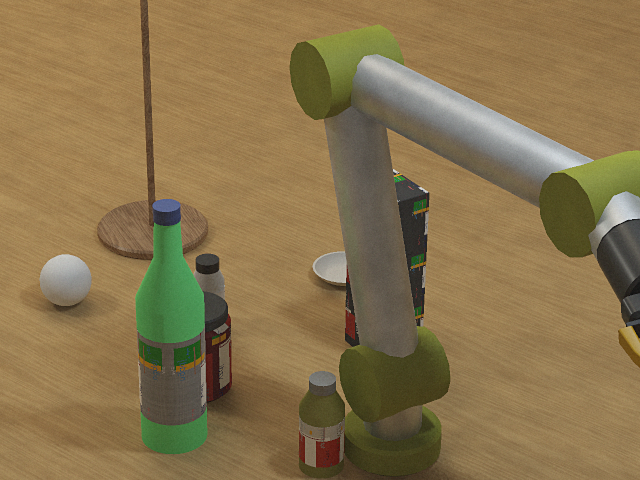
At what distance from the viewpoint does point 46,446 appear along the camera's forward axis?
2.001 m

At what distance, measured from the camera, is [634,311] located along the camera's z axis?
61.23 inches

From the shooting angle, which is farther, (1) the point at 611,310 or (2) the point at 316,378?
(1) the point at 611,310

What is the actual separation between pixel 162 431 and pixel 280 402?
171 millimetres

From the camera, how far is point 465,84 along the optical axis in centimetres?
290.0

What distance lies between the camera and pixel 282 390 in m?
2.106

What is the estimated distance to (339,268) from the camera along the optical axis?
2355 millimetres

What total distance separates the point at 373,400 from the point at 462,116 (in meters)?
0.347

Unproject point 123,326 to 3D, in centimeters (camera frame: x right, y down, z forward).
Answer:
(-25.1, 11.0, 222.8)

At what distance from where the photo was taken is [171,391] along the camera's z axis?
1.949m

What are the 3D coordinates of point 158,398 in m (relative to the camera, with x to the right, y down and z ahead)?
(-0.181, 0.177, 1.956)

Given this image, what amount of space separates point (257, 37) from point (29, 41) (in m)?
0.396

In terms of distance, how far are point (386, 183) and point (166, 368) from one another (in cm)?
32.0

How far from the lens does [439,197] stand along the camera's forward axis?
2547 mm

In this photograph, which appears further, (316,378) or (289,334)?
(289,334)

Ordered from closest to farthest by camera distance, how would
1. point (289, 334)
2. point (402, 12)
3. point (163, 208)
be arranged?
1. point (163, 208)
2. point (289, 334)
3. point (402, 12)

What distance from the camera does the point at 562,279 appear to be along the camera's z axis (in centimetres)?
234.5
